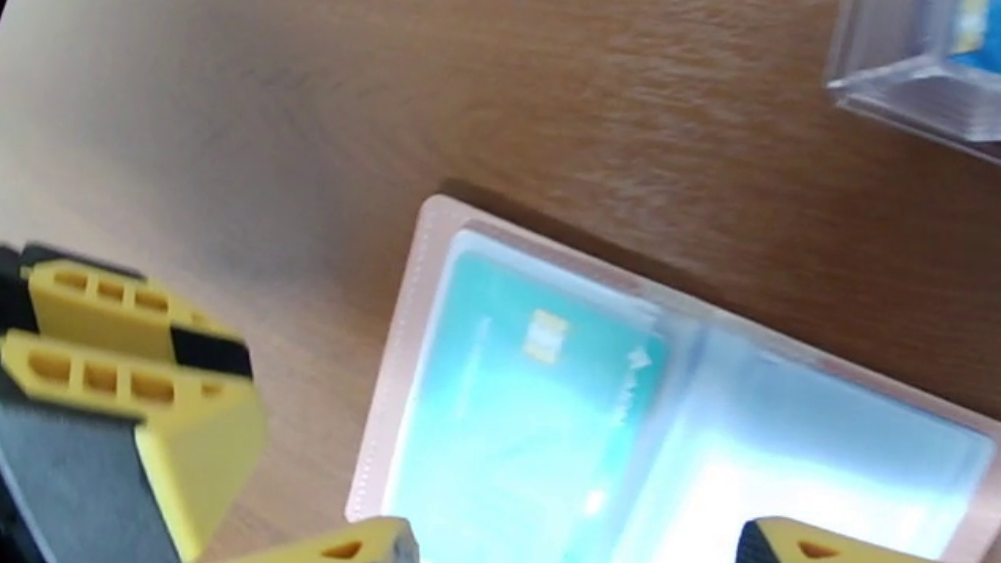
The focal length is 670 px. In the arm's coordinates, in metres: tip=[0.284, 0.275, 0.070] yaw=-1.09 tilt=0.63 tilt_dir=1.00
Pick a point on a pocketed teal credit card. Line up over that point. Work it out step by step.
Pocketed teal credit card: pixel (539, 382)
Spot straight below the gripper: (695, 432)
Offset right in the image ≈ -0.037 m
Offset up in the image ≈ 0.010 m
Image right, in the arm's axes = (cos(yaw), sin(yaw)) = (cos(-1.09), sin(-1.09)) = (0.462, -0.887)
Image up, in the arm's axes = (-sin(yaw), cos(yaw)) = (0.887, 0.462)
Move = offset right * image right + offset up * image up = -0.037 * (0.462, -0.887) + 0.010 * (0.887, 0.462) = (-0.008, 0.037) m
Target = tip + move = (0.284, 0.275) + (-0.008, 0.037) = (0.276, 0.312) m
Distance to move = sqrt((-0.008)^2 + 0.037^2) = 0.038 m
Lined up to begin with (within 0.02 m)? 0.038 >= 0.02, so no
